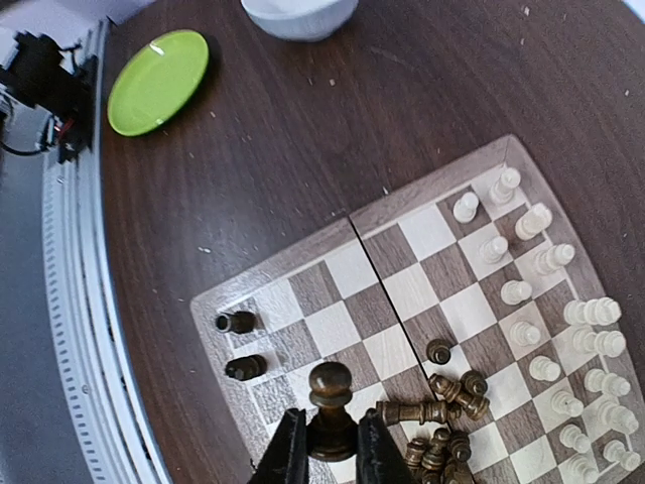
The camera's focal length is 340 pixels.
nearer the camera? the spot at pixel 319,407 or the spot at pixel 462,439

spot at pixel 319,407

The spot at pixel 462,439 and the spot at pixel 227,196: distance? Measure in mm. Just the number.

268

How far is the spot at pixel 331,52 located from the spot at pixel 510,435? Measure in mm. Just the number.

362

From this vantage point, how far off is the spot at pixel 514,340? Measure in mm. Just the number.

193

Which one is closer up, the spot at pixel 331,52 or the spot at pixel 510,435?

spot at pixel 510,435

